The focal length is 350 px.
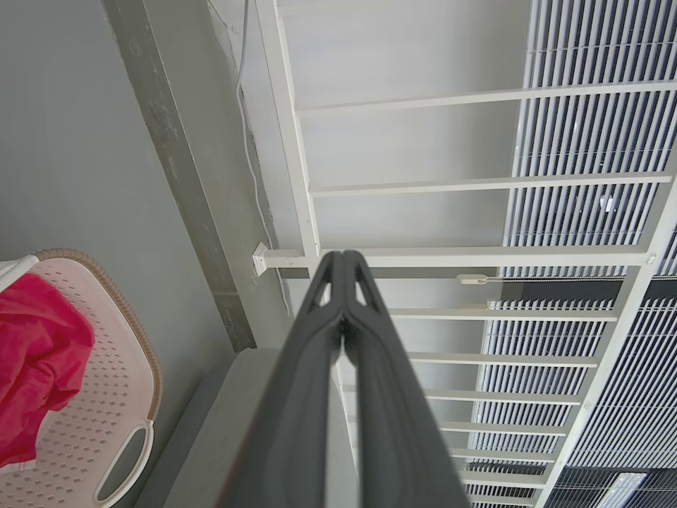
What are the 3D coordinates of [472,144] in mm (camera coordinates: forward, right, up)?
(943, 367, 302)

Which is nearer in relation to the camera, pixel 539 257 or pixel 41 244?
pixel 41 244

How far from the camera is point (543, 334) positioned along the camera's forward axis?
103.0 cm

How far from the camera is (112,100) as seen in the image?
0.551 m

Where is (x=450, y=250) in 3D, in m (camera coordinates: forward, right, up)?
(0.884, 0.284, 0.011)

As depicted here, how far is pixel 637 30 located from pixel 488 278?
0.646 metres

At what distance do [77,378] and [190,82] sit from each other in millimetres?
548

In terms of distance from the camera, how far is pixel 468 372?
1172 millimetres

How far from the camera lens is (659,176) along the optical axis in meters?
0.693

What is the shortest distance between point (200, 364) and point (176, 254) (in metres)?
0.272

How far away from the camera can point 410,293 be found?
3.807 ft

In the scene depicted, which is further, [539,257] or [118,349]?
[539,257]

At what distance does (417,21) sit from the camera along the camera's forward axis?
0.794 m

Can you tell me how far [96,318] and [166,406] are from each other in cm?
34.7

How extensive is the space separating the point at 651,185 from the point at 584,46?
0.363 metres

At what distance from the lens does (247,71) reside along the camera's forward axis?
2.945 ft

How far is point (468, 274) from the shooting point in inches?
40.13

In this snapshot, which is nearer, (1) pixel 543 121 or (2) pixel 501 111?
(1) pixel 543 121

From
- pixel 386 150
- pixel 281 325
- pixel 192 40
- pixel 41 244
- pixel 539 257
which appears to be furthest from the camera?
pixel 281 325

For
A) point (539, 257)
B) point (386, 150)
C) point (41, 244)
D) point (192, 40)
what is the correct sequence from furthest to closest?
point (386, 150) > point (539, 257) > point (192, 40) > point (41, 244)

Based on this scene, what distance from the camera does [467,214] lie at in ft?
3.376

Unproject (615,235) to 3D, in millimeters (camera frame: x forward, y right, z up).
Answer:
(832, 670, 45)

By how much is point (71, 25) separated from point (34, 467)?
605mm
